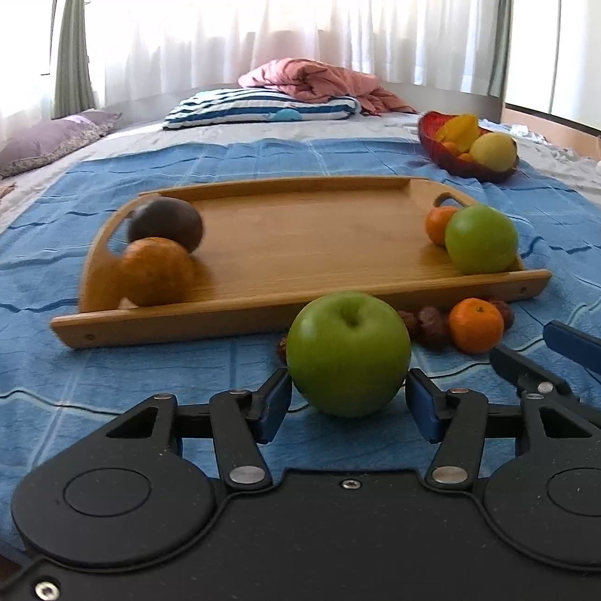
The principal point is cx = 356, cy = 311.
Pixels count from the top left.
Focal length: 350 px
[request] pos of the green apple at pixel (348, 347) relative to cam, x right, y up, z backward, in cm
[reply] (-0.1, -2.1, -12.9)
